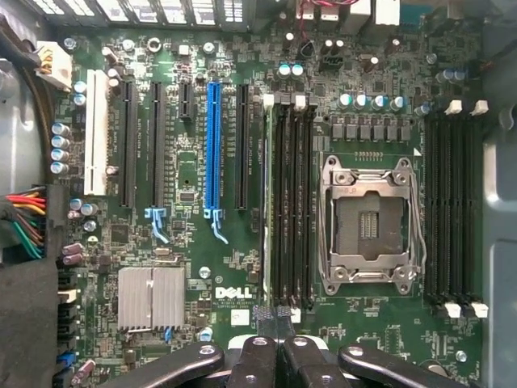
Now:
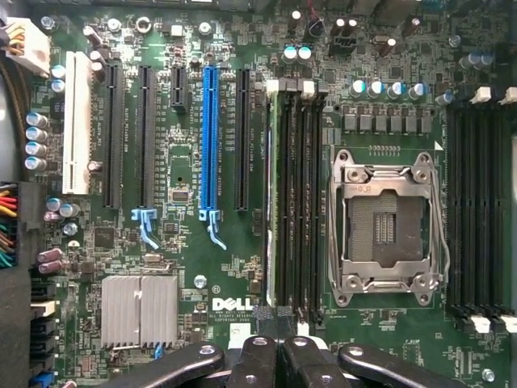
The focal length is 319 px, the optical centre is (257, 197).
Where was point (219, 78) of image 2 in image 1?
[221, 91]
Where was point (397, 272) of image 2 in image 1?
[380, 264]
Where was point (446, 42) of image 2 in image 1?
[424, 59]
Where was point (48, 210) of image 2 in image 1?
[71, 209]
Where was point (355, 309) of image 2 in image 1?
[343, 297]
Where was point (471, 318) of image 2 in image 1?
[445, 304]
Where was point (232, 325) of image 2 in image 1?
[233, 311]
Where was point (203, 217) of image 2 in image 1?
[208, 216]
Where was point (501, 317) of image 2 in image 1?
[471, 304]
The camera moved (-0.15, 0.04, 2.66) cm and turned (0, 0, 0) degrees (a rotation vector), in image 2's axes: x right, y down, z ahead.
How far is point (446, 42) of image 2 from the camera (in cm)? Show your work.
Same point in image 1: (424, 59)
Lens distortion: small
Without the rotation = (424, 59) rotated by (0, 0, 0) degrees = (424, 59)
Shift in x = 424 - 446 = -22 px
Pixels from centre = 424 - 257 = 167 px
Depth = (focal length * move right - pixels from centre * move ahead) / shift = (319 * (-0.15) - 167 * 2.66) / (-22) = (-47.85 - 444.22) / (-22) = -492.07 / (-22) = 22.4 cm
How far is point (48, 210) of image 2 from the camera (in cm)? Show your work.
Same point in image 1: (71, 209)
Lens distortion: small
Without the rotation = (71, 209) rotated by (0, 0, 0) degrees = (71, 209)
Shift in x = 71 - 48 = 23 px
Pixels from centre = 71 - 257 = -186 px
Depth = (focal length * move right - pixels from centre * move ahead) / shift = (319 * (-0.15) - (-186) * 2.66) / 23 = (-47.85 - (-494.76)) / 23 = 446.91 / 23 = 19.4 cm
